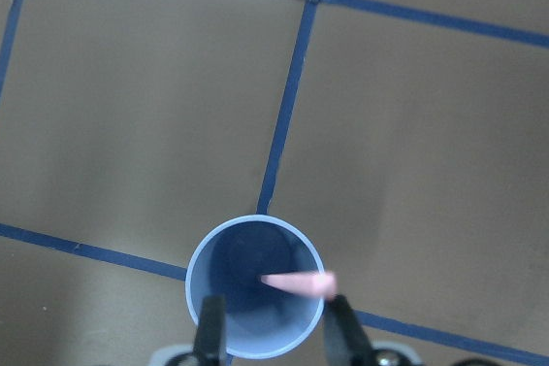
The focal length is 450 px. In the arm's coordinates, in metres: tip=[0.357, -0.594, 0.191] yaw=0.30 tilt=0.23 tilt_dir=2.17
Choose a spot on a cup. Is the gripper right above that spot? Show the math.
Cup: at (240, 309)
Spot straight below the gripper: (275, 260)
Error right in the image ~ -0.026 m
Error up in the image ~ -0.030 m
Image right, in the arm's axes = (cos(yaw), sin(yaw)) = (cos(0.30), sin(0.30)) = (0.955, 0.296)
Image up, in the arm's axes = (-sin(yaw), cos(yaw)) = (-0.296, 0.955)
Move = error right * image right + error up * image up = -0.026 * (0.955, 0.296) + (-0.030) * (-0.296, 0.955) = (-0.016, -0.036) m
Target = tip + move = (0.357, -0.594) + (-0.016, -0.036) = (0.341, -0.630) m
Length of the move = sqrt((-0.016)**2 + (-0.036)**2) = 0.039 m
Lined up (within 0.02 m)? 0.039 >= 0.02, so no
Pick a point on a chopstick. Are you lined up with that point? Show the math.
Chopstick: at (303, 284)
Spot straight below the gripper: (275, 260)
Error right in the image ~ 0.018 m
Error up in the image ~ -0.011 m
Image right, in the arm's axes = (cos(yaw), sin(yaw)) = (cos(0.30), sin(0.30)) = (0.955, 0.296)
Image up, in the arm's axes = (-sin(yaw), cos(yaw)) = (-0.296, 0.955)
Move = error right * image right + error up * image up = 0.018 * (0.955, 0.296) + (-0.011) * (-0.296, 0.955) = (0.020, -0.005) m
Target = tip + move = (0.357, -0.594) + (0.020, -0.005) = (0.377, -0.599) m
Length of the move = sqrt(0.020**2 + (-0.005)**2) = 0.021 m
Lined up (within 0.02 m)? 0.021 >= 0.02, so no
